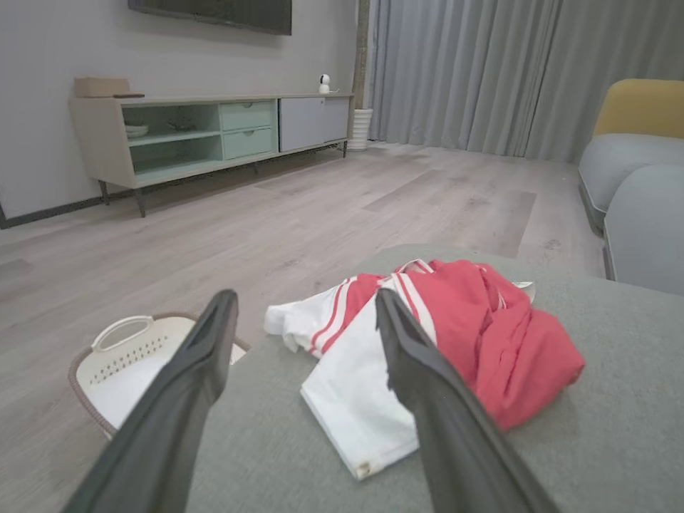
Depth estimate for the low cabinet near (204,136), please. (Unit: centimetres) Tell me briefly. The estimated depth of the low cabinet near (204,136) from the camera is 174.3 centimetres.
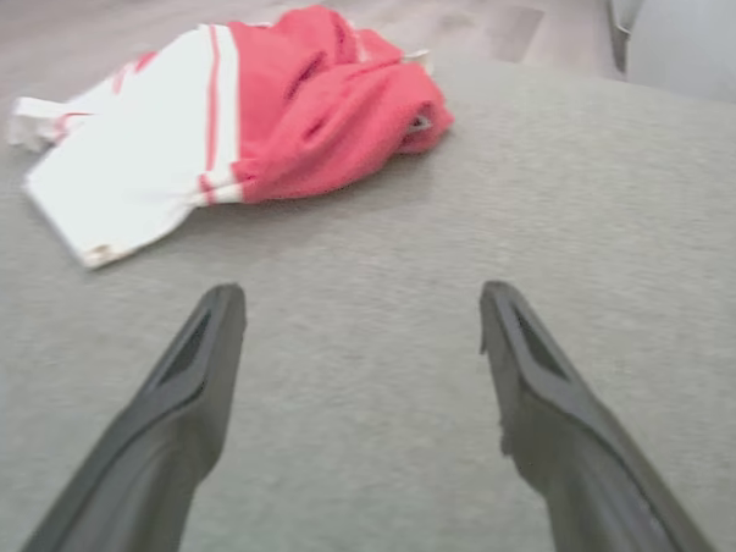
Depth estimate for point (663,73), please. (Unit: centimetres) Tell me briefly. The estimated depth of point (663,73) from the camera is 89.5 centimetres.
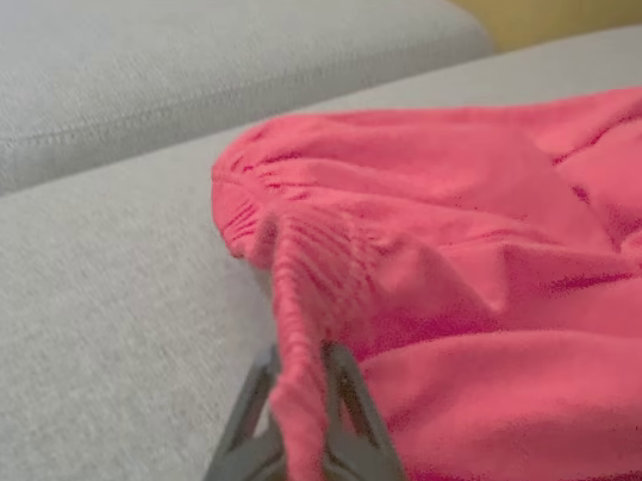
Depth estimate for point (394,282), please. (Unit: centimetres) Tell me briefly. The estimated depth of point (394,282) from the camera is 12.4 centimetres.
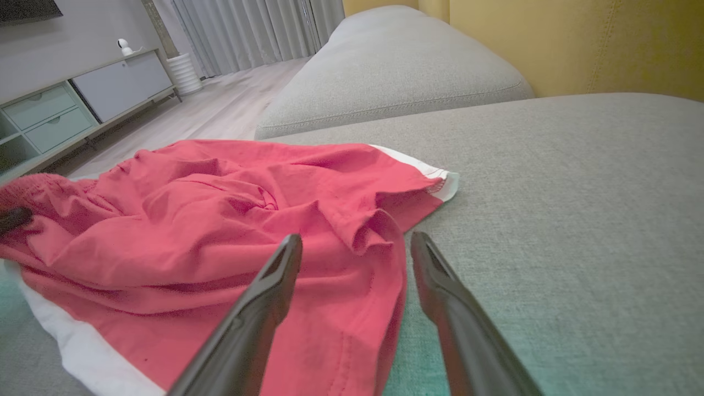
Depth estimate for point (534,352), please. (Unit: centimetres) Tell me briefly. The estimated depth of point (534,352) from the camera is 11.0 centimetres.
